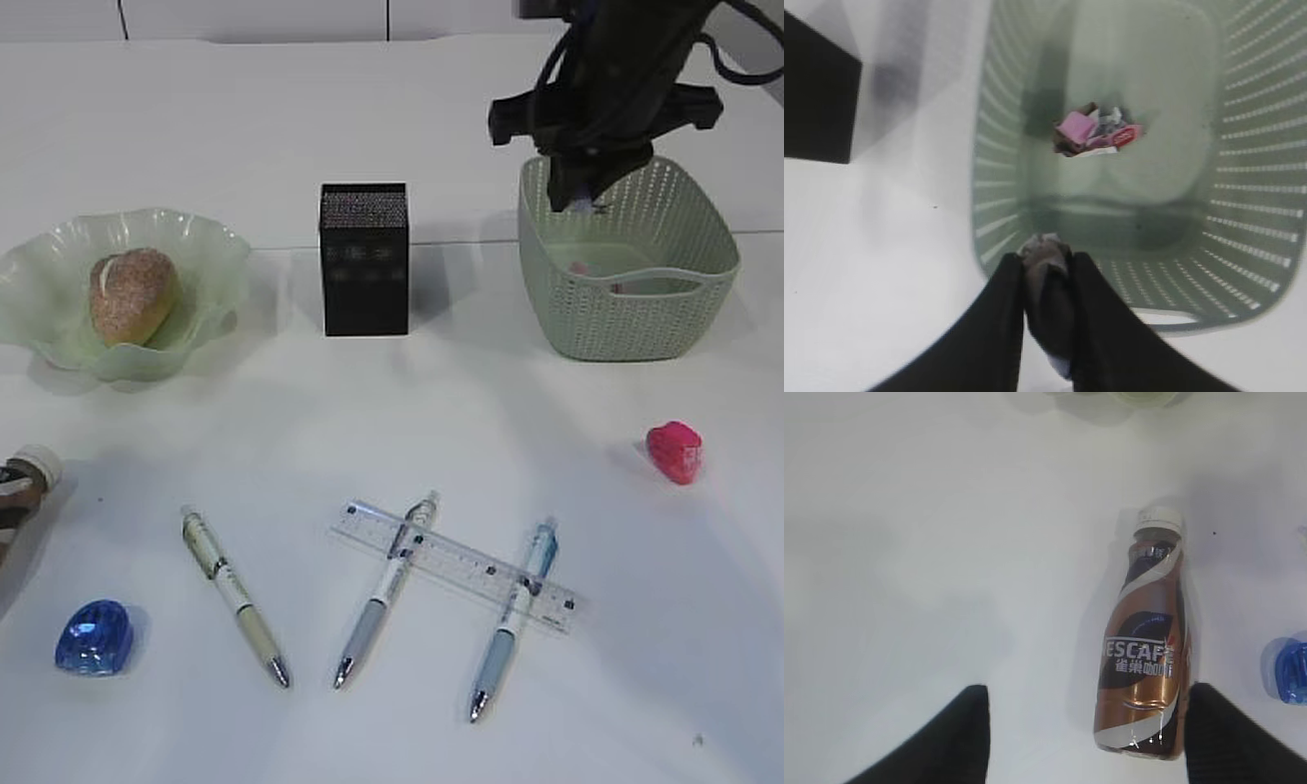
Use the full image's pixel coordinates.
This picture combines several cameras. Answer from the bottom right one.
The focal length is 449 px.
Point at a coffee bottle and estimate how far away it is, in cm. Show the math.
Location: (1143, 658)
Endpoints: (1136, 755), (1161, 505)
Span in the image = √((1161 - 1136)² + (755 - 505)²) = 251 px
Real span ≈ 16.2 cm
Depth = focal length · real span / span in the image = 449 · 16.2 / 251 = 29.0 cm
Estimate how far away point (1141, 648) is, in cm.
27.3
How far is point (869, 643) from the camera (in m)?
0.36
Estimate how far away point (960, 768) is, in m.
0.09
